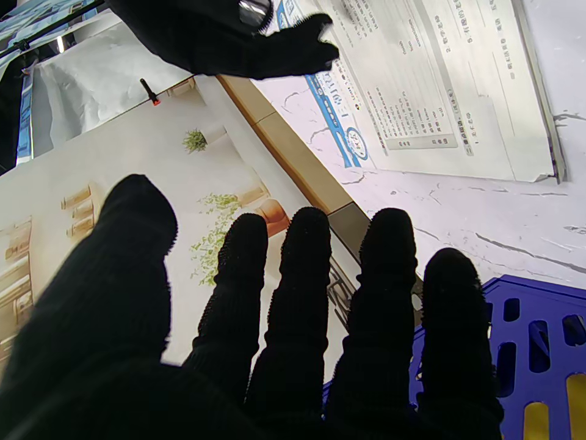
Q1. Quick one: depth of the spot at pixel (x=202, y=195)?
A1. 864mm

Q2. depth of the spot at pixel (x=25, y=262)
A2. 877mm

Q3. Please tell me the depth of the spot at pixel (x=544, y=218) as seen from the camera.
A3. 203mm

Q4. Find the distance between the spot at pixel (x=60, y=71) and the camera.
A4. 2567mm

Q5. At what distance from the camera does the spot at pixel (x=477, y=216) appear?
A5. 260mm

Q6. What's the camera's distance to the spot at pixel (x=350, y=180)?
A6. 479mm

